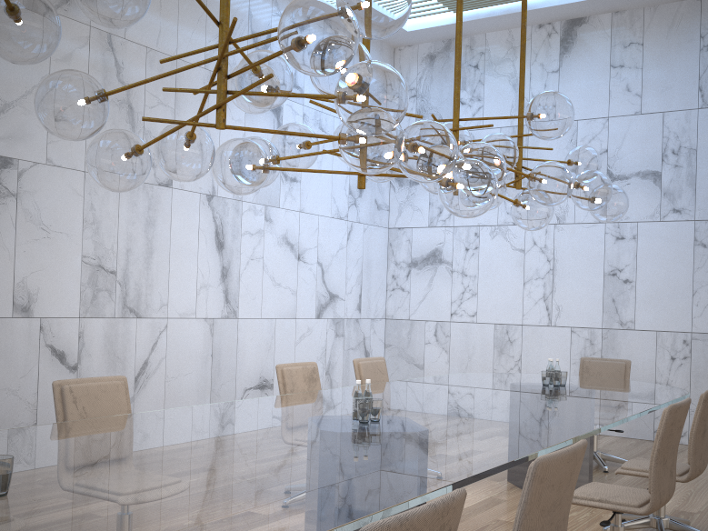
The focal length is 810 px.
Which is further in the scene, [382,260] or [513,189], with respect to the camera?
[382,260]

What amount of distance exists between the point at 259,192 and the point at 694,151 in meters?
4.87

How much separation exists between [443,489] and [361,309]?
7.86 meters

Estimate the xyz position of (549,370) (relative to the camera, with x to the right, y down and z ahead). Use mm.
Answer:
(1610, 865, 6571)

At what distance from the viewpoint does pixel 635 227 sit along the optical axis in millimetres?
9269

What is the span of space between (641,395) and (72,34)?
5.45m

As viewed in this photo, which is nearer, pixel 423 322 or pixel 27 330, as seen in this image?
pixel 27 330

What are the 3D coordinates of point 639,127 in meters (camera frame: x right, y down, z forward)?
(3.31, -1.59, 9.32)

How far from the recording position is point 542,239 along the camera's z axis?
9891 millimetres

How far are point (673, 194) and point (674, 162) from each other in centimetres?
36

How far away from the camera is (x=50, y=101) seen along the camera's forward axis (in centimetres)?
317

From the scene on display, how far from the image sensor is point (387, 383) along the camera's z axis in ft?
20.6

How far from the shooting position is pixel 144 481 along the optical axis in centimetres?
269

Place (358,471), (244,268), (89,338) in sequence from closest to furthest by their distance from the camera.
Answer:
(358,471) → (89,338) → (244,268)

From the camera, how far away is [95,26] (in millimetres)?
7097

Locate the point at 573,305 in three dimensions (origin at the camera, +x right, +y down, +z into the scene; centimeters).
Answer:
(264, 48, 963)

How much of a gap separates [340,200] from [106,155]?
22.0 ft

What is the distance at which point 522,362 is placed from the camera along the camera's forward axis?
32.6ft

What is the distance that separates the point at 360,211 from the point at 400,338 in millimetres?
1826

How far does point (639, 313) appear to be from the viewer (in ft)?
30.1

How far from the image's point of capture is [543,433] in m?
3.98

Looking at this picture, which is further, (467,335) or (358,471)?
(467,335)

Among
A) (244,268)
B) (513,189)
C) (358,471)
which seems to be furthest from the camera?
(244,268)
